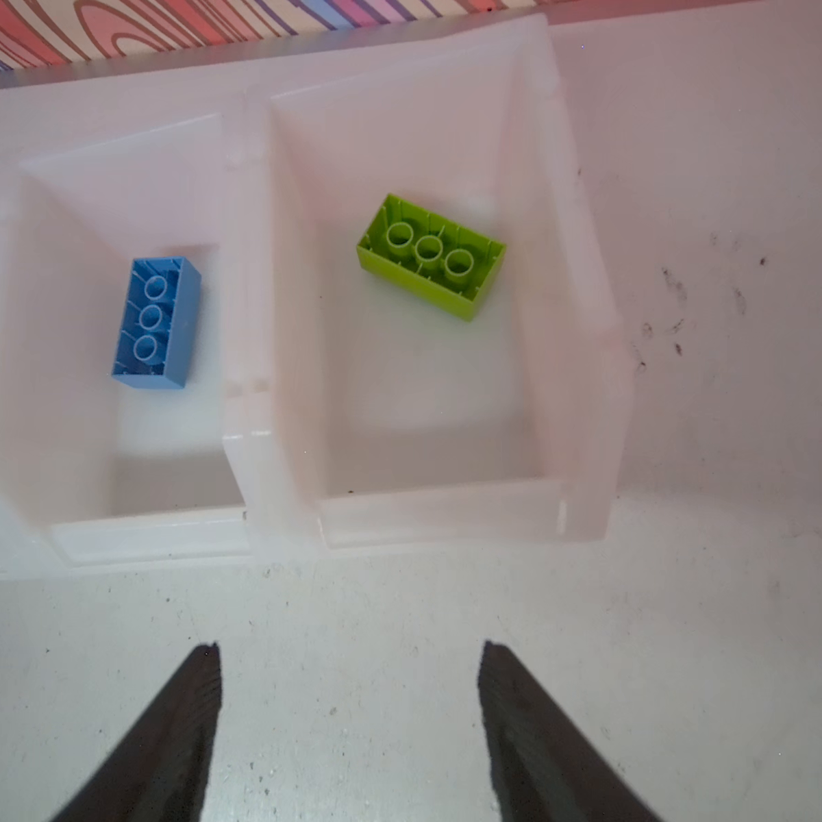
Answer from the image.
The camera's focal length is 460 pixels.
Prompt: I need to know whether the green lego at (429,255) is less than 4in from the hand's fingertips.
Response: no

